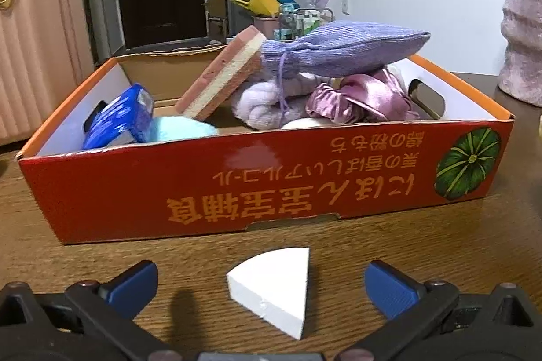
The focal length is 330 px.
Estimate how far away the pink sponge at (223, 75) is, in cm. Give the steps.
Actual size ≈ 3.2 cm
Edge pixels: (210, 63), (236, 88)
Size in pixels = √((236 − 210)² + (88 − 63)²) = 36 px
Distance = focal length × actual size ÷ size in pixels = 330 × 3.2 ÷ 36 = 29.3 cm
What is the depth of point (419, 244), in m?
0.189
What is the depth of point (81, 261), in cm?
18.5
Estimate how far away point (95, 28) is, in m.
3.180
